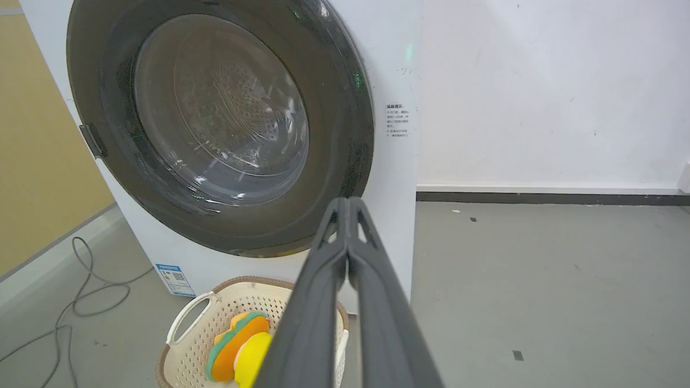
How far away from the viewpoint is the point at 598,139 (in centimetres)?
83.9

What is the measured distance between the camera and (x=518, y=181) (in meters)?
0.945

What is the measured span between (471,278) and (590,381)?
0.298 metres

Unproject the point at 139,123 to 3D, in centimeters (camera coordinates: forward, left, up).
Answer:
(47.8, 35.8, 12.2)

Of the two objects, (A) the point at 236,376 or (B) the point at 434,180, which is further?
(B) the point at 434,180

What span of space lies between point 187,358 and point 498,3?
1065mm

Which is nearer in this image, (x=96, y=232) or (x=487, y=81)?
(x=487, y=81)

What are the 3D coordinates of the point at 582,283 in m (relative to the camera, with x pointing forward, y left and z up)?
(0.692, -0.592, -0.223)

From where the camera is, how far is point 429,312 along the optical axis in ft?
2.191

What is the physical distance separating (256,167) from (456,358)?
0.553m

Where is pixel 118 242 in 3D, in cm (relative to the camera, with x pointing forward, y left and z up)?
(103.2, 85.3, -18.2)

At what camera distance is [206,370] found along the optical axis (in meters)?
0.531

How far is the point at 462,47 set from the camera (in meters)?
0.768

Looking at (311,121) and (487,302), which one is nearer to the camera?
(311,121)

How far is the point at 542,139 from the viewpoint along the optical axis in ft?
2.836

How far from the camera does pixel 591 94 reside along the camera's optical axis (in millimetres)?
779

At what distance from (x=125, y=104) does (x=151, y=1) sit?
0.186 meters

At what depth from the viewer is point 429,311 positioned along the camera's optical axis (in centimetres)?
67.0

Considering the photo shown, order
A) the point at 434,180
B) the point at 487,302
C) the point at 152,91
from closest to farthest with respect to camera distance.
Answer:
the point at 152,91
the point at 487,302
the point at 434,180

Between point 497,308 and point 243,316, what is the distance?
577mm

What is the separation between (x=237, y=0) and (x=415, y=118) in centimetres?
26.4

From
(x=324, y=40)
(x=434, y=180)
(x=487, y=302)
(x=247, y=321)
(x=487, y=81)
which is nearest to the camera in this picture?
(x=324, y=40)

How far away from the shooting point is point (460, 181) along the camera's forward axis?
98.0 centimetres
